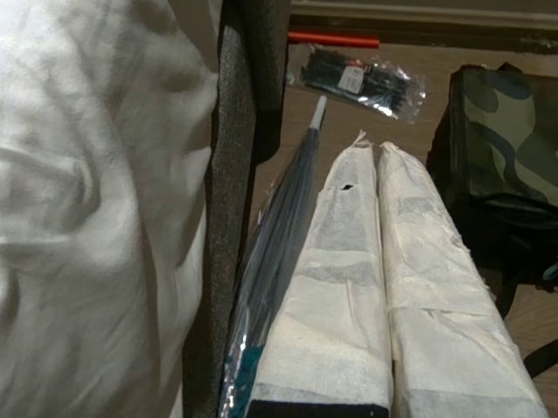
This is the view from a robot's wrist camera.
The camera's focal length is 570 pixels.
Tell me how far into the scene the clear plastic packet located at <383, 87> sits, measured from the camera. About 94.2 centimeters
